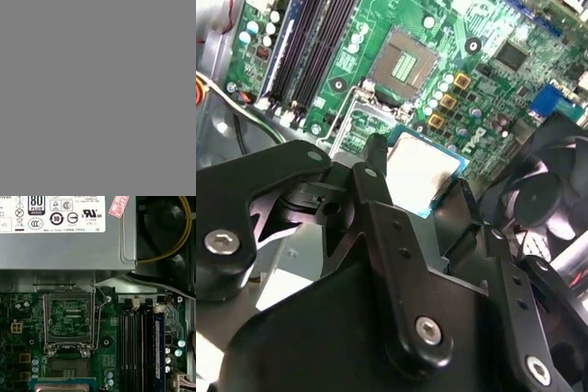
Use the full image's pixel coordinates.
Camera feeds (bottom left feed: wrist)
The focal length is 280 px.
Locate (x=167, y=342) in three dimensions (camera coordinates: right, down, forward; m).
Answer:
(0.067, 0.048, 0.291)

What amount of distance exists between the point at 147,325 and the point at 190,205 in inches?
5.42

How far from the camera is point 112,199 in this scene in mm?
147

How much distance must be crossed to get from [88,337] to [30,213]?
0.170 m

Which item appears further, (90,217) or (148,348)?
(148,348)

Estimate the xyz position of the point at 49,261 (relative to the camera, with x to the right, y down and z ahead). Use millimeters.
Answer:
(-25, -17, 142)

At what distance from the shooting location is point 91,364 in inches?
11.28

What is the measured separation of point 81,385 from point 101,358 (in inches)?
5.33

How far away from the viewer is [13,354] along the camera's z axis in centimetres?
27.3

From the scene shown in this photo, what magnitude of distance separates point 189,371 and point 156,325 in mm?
71

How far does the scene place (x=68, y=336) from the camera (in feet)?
0.924

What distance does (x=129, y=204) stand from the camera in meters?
0.149

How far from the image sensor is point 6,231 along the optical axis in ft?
0.452

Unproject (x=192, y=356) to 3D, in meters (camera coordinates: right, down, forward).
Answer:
(0.096, 0.064, 0.312)

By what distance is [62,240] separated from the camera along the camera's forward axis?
143 millimetres

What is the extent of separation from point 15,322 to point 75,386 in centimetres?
14.2

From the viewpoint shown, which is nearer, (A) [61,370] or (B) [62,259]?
(B) [62,259]

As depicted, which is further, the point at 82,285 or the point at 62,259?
the point at 82,285

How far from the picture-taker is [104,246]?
14.6cm

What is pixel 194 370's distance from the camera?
313mm

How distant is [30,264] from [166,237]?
0.209 metres
